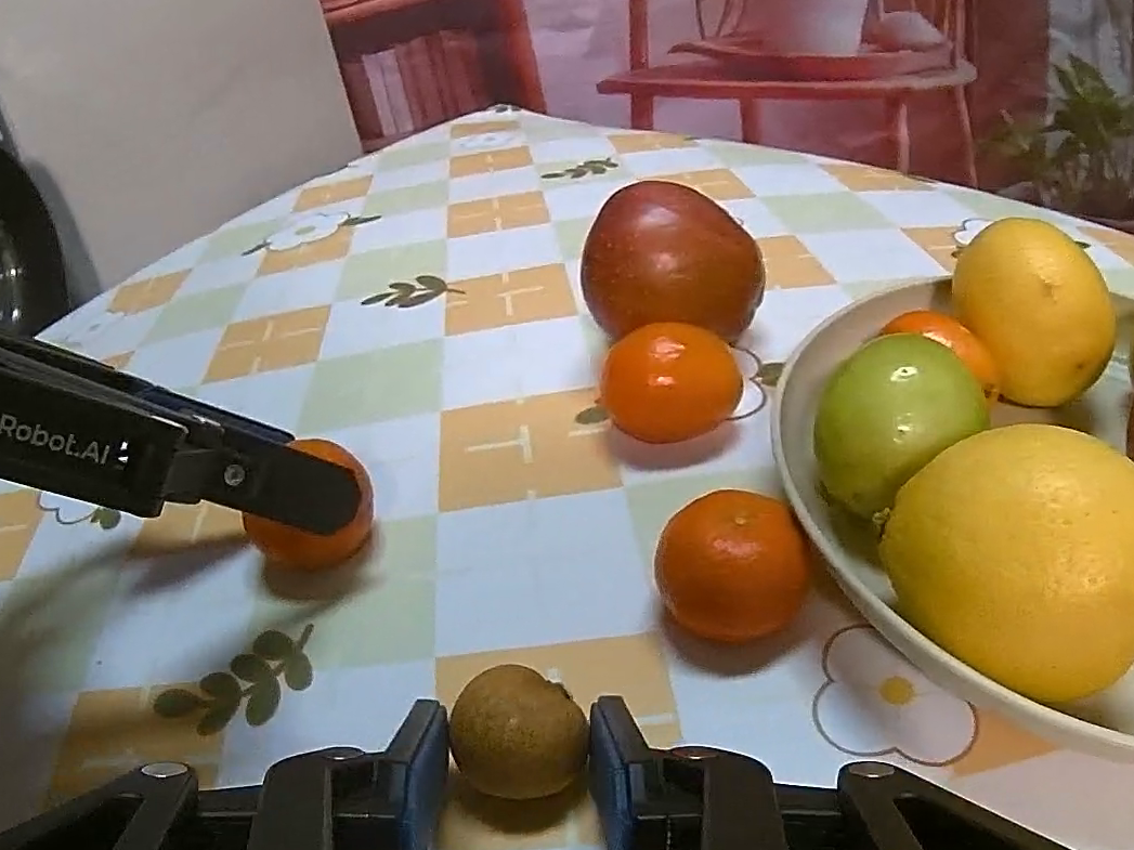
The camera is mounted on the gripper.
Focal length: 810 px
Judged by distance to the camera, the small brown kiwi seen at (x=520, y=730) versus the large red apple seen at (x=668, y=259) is closer.
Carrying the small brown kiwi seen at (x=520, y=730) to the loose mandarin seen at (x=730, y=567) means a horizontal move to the right in the frame.
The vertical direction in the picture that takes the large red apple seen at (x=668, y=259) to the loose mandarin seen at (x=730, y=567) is down.
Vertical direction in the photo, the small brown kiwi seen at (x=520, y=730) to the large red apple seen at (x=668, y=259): up.
